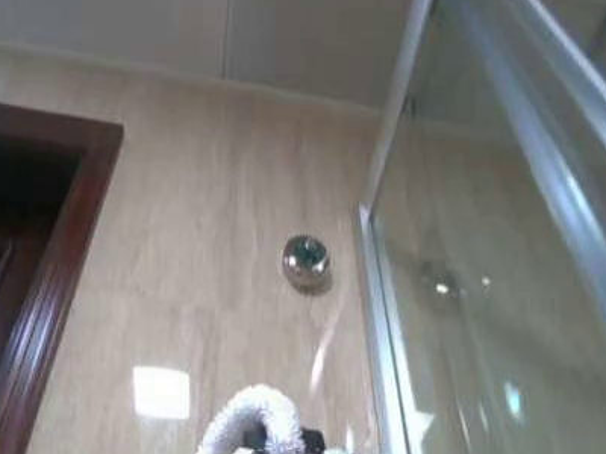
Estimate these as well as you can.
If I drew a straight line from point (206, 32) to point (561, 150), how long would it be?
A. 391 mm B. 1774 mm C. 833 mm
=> C
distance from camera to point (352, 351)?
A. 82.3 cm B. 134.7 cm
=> A
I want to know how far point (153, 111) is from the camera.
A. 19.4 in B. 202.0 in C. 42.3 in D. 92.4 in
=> C
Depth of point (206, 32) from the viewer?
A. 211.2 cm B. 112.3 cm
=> B
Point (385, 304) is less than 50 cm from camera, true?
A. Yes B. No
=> B
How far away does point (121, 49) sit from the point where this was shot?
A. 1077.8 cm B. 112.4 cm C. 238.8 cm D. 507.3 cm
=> B
